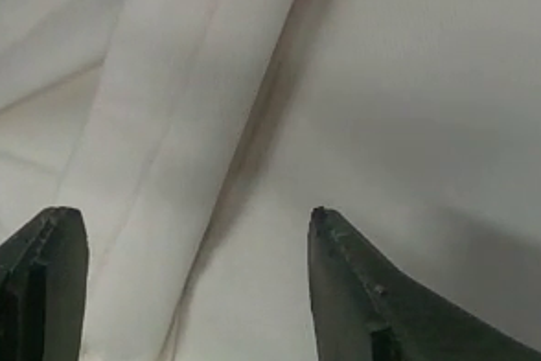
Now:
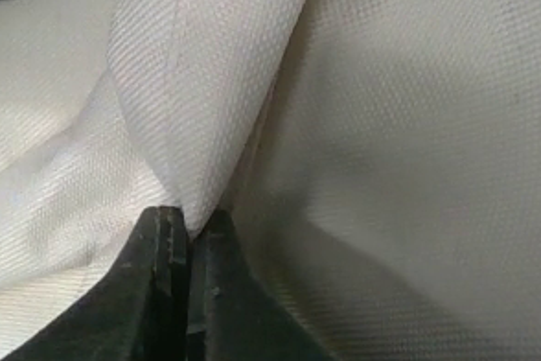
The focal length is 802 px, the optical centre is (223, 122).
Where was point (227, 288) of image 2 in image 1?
on the gripper
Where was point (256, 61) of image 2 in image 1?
out of view
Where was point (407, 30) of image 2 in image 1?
out of view
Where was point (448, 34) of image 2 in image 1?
out of view
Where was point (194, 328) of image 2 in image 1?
on the gripper
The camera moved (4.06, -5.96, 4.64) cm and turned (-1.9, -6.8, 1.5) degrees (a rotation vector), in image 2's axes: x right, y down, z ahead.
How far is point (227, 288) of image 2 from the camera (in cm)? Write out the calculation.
Match in image 1: it moves with the camera, so can't triangulate
Depth ≈ 10.0 cm
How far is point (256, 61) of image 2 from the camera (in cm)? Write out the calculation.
Match in image 1: out of view, so can't triangulate
Depth ≈ 11.9 cm
